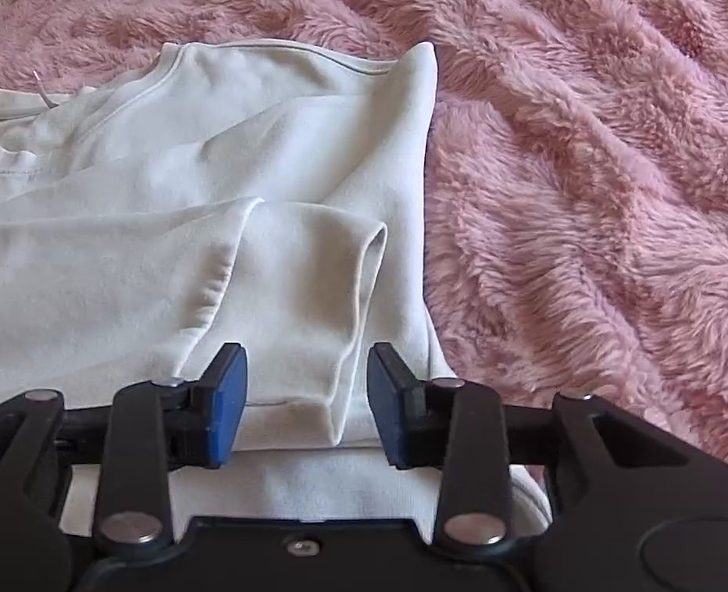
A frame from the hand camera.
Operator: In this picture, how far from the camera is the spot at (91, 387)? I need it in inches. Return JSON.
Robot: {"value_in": 8.0}
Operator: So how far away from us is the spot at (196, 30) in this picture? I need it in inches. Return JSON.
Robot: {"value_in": 15.5}
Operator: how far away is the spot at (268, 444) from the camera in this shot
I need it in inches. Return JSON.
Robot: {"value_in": 7.3}
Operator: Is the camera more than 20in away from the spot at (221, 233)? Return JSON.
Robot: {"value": false}
